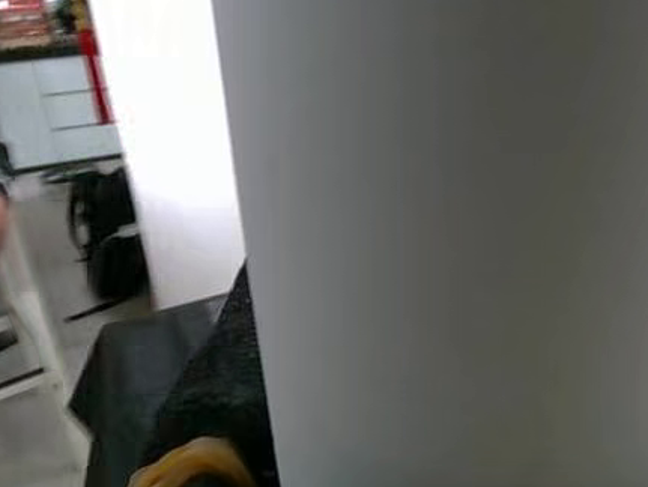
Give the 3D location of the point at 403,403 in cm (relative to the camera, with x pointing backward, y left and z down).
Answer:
(-5.8, -0.8, 1.5)

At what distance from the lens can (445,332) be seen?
0.176ft

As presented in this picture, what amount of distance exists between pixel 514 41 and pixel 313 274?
2.8cm

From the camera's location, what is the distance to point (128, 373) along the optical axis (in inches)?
19.52

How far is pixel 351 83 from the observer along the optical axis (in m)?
0.049

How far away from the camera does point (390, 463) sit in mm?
61

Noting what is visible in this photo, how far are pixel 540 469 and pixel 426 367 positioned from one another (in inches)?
0.63

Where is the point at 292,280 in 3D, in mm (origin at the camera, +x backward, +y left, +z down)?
(-60, 3, 4)

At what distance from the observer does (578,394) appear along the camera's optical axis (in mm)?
54

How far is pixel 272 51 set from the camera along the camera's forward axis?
5.2cm

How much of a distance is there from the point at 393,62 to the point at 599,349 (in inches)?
1.21

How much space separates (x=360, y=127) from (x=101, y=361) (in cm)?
51.3

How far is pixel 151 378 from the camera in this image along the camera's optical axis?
48.9 centimetres

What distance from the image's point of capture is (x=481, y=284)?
2.00 inches

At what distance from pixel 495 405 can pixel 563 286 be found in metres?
0.013

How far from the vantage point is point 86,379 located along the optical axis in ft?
1.656

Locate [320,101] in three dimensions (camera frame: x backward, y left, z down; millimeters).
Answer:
(-51, 0, -12)
